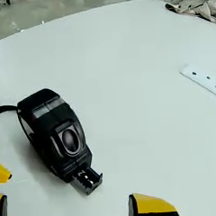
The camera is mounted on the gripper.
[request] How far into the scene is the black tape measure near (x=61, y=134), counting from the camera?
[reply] 17.2cm.
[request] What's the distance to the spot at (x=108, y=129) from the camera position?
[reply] I'd estimate 26.6cm.
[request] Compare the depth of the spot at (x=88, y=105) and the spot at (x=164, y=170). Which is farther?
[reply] The spot at (x=88, y=105) is deeper.
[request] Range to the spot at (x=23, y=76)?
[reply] It's roughly 34.6cm from the lens.
